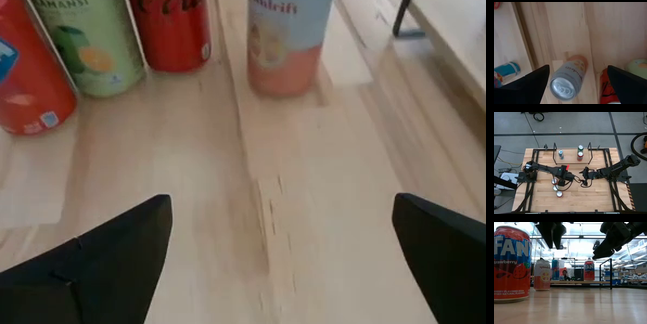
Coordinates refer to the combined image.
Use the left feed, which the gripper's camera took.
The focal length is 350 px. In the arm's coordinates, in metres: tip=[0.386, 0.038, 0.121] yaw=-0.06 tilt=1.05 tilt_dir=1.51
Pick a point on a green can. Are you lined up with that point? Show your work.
Green can: at (83, 19)
Where the gripper would land if lowered straight down: (269, 317)
Offset right in the picture: about -0.135 m
Offset up in the picture: about 0.177 m
Picture right, in the arm's axes = (cos(yaw), sin(yaw)) = (cos(-0.06), sin(-0.06)) = (0.998, -0.060)
Picture up, in the arm's axes = (-sin(yaw), cos(yaw)) = (0.060, 0.998)
Move = offset right * picture right + offset up * picture up = -0.135 * (0.998, -0.060) + 0.177 * (0.060, 0.998) = (-0.124, 0.185) m
Target = tip + move = (0.386, 0.038) + (-0.124, 0.185) = (0.262, 0.223) m
Distance to move = sqrt((-0.124)^2 + 0.185^2) = 0.223 m
Lined up (within 0.02 m)? 0.223 >= 0.02, so no
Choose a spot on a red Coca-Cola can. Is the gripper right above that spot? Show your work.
Red Coca-Cola can: at (164, 9)
Where the gripper would land if lowered straight down: (269, 317)
Offset right in the picture: about -0.081 m
Offset up in the picture: about 0.205 m
Picture right, in the arm's axes = (cos(yaw), sin(yaw)) = (cos(-0.06), sin(-0.06)) = (0.998, -0.060)
Picture up, in the arm's axes = (-sin(yaw), cos(yaw)) = (0.060, 0.998)
Move = offset right * picture right + offset up * picture up = -0.081 * (0.998, -0.060) + 0.205 * (0.060, 0.998) = (-0.069, 0.209) m
Target = tip + move = (0.386, 0.038) + (-0.069, 0.209) = (0.317, 0.247) m
Distance to move = sqrt((-0.069)^2 + 0.209^2) = 0.220 m
Lined up (within 0.02 m)? 0.220 >= 0.02, so no
